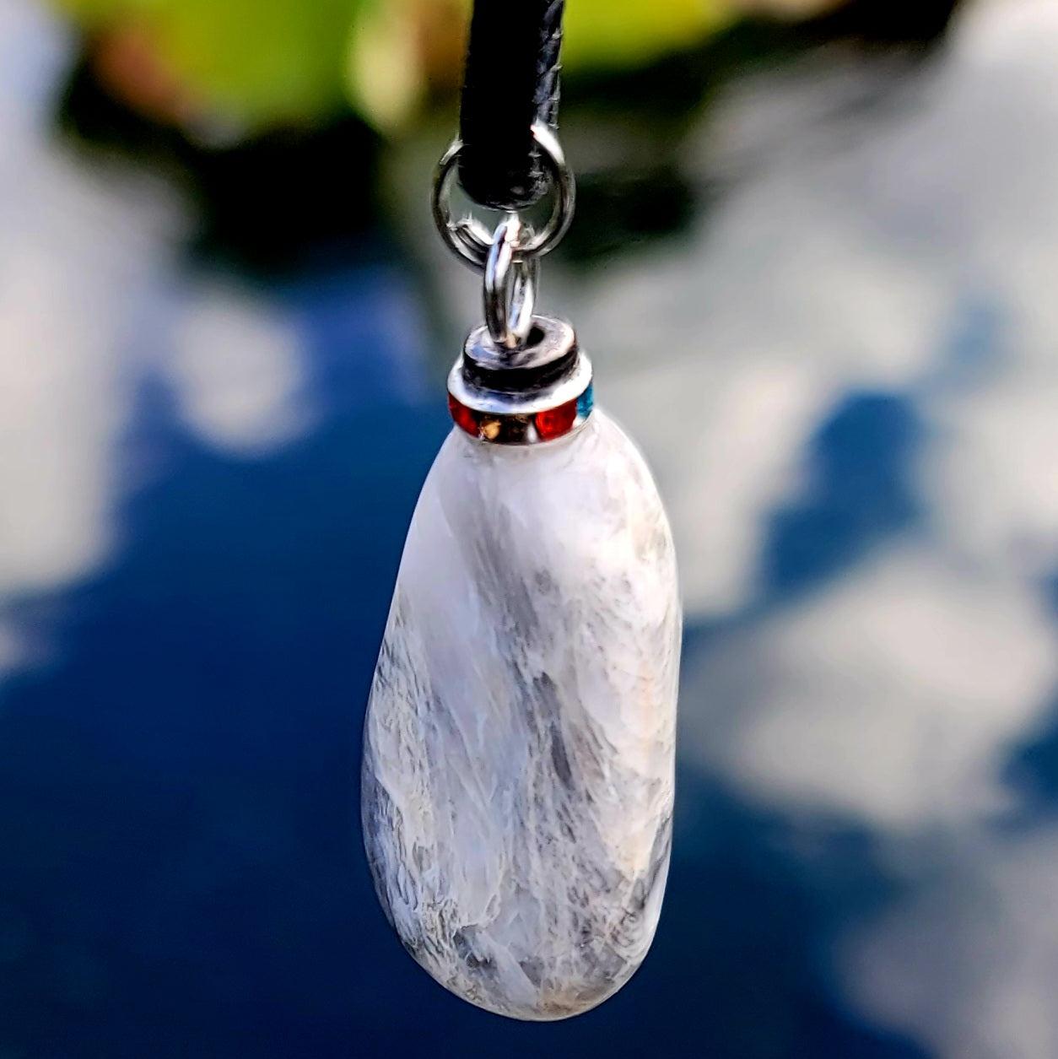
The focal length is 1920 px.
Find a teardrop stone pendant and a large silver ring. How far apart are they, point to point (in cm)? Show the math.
Teardrop stone pendant: at (526, 699), depth ~ 8.8 cm
Large silver ring: at (477, 232), depth ~ 8.4 cm
Gap across the image ~ 2.1 cm
Depth gap = 8.8 - 8.4 = 0.4 cm
Total distance = sqrt(gap across the image**2 + depth gap**2) = sqrt(2.1**2 + 0.4**2) = 2.1 cm
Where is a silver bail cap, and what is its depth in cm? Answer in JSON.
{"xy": [522, 386], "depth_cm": 8.1}
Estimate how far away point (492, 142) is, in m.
0.083
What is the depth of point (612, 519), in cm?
8.6
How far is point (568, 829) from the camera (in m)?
0.090
